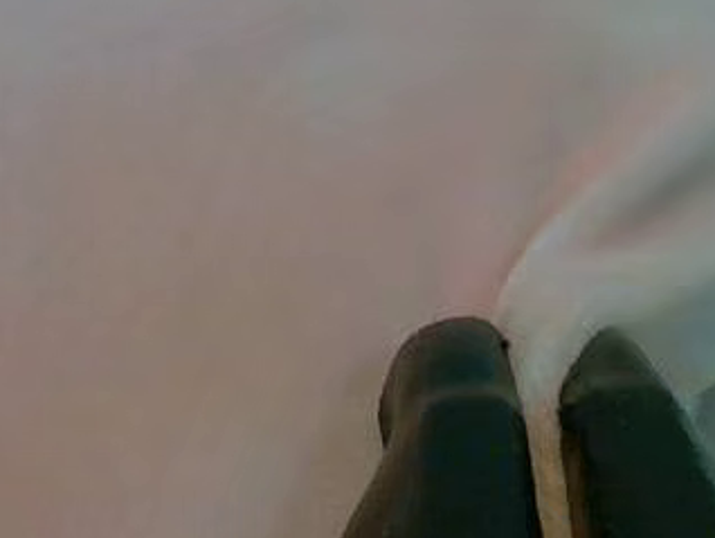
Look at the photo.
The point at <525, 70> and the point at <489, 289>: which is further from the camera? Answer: The point at <525, 70> is the more distant one.
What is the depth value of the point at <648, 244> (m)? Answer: Its depth is about 0.112 metres.
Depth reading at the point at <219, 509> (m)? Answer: I'd estimate 0.096 metres.
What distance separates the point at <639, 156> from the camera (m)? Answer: 0.122 metres.
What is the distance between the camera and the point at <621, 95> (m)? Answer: The camera is 0.136 metres from the point at <621, 95>.
